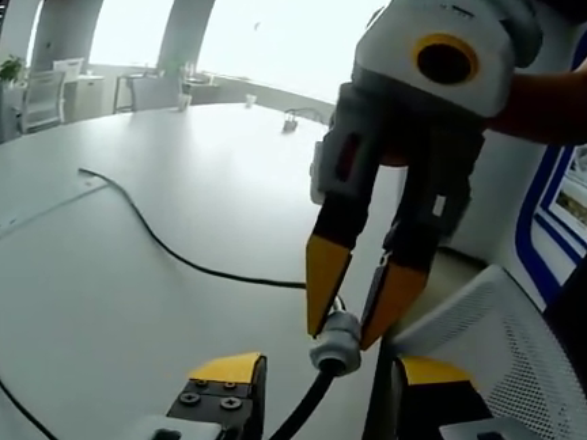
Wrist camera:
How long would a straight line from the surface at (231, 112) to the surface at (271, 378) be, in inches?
63.6in
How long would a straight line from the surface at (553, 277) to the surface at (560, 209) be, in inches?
18.2in
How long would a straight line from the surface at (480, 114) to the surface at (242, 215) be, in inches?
18.6in
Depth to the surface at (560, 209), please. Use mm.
1258mm
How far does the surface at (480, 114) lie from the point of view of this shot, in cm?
11.1cm
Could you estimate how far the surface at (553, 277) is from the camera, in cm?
117.9cm
